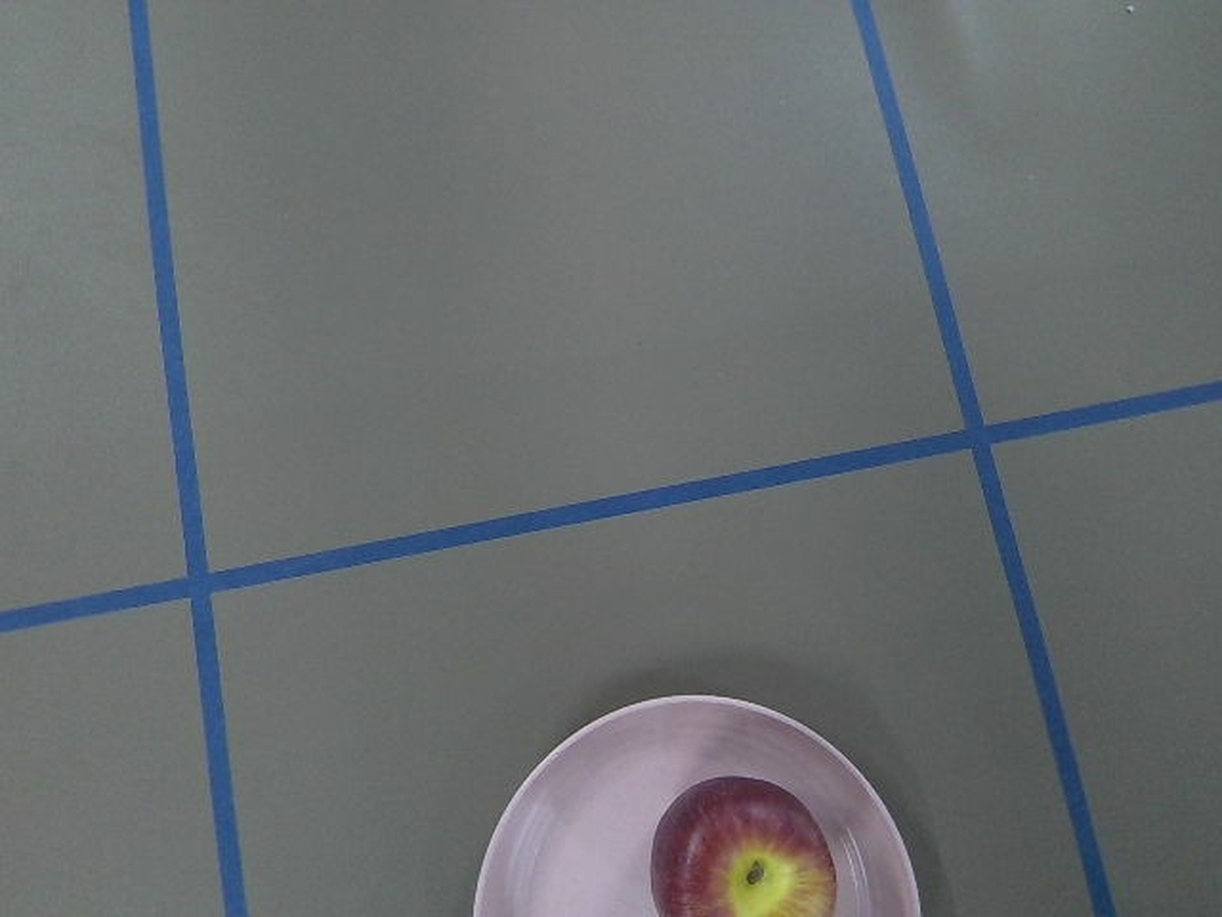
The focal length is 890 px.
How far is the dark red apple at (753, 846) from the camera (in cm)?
36.3
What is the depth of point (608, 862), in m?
0.417
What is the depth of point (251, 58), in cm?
49.1
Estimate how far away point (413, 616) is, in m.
0.440
